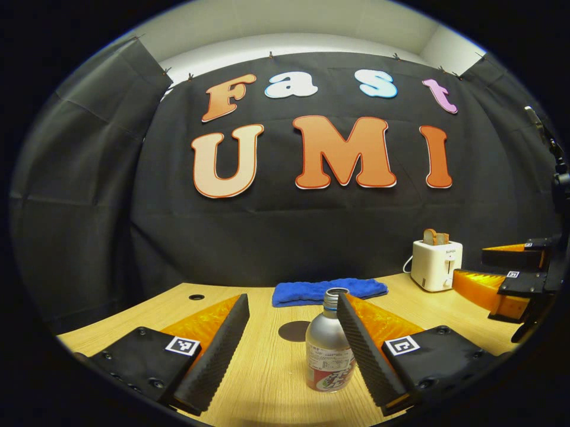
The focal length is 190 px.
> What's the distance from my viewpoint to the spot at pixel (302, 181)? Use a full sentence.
The spot at pixel (302, 181) sits 0.567 meters from the camera.
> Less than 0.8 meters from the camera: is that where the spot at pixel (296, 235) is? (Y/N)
Y
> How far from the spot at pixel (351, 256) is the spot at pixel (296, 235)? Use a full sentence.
The spot at pixel (296, 235) and the spot at pixel (351, 256) sit about 0.196 meters from each other.
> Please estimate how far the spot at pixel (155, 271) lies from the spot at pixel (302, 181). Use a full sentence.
The vector from the spot at pixel (155, 271) to the spot at pixel (302, 181) has a length of 0.691 meters.
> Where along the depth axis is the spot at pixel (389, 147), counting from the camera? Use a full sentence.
The z-distance from the camera to the spot at pixel (389, 147) is 0.580 meters.
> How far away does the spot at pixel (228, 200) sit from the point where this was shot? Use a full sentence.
From where the picture was taken, the spot at pixel (228, 200) is about 0.583 meters away.
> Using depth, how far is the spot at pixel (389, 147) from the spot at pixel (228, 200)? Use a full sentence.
The estimated distance from the spot at pixel (228, 200) to the spot at pixel (389, 147) is 0.600 meters.
